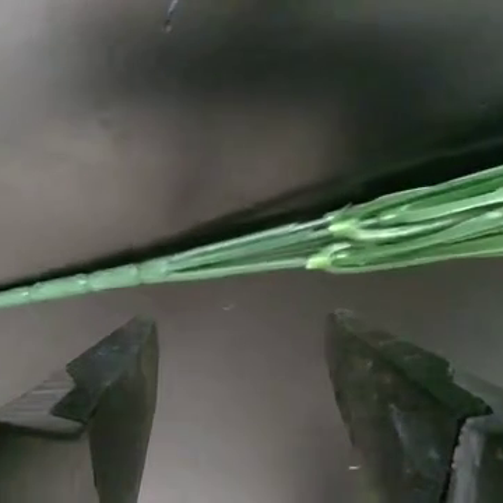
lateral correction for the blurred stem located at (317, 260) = Right.
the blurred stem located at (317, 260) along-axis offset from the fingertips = 1.7 cm.
